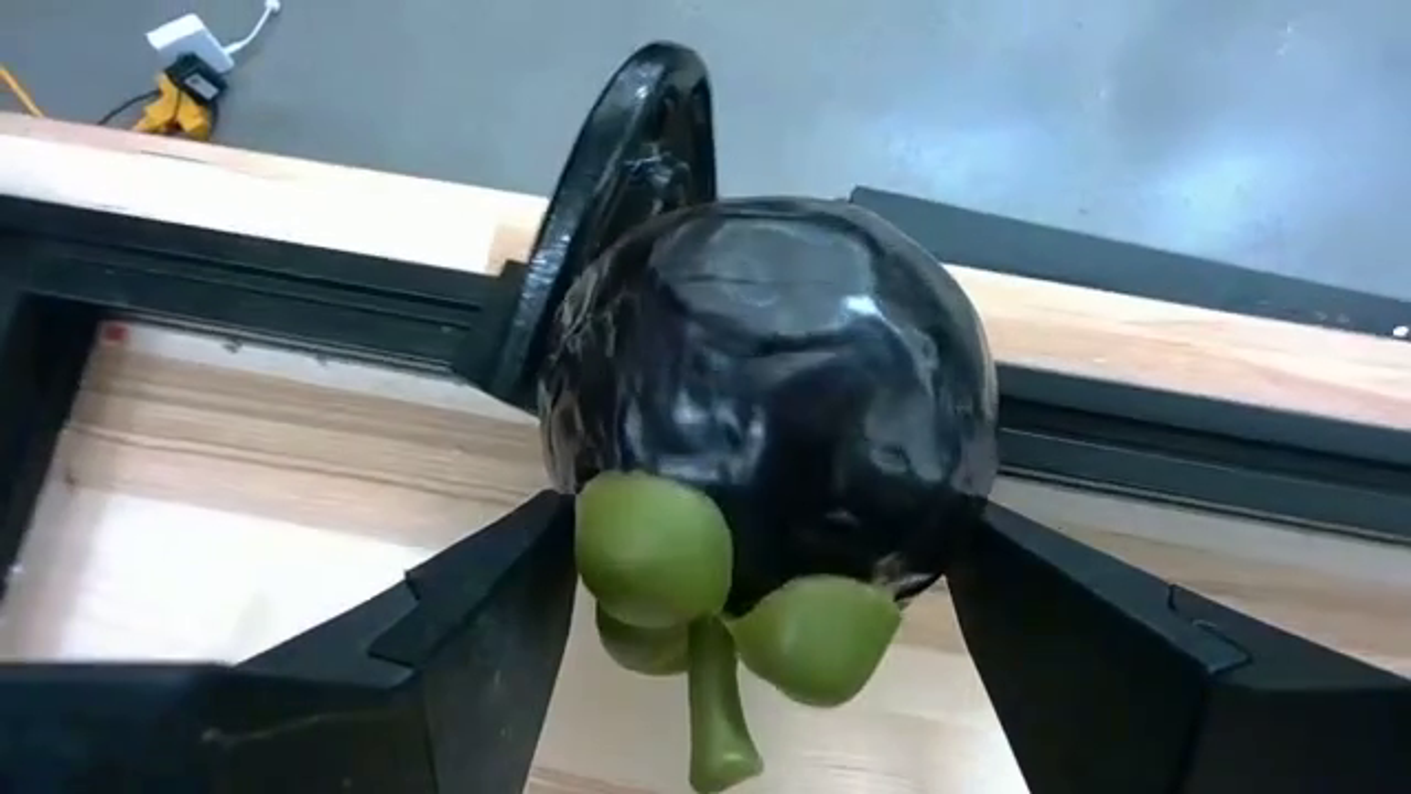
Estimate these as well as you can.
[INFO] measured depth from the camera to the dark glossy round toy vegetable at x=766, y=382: 0.084 m
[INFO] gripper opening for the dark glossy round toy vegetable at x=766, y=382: 0.060 m
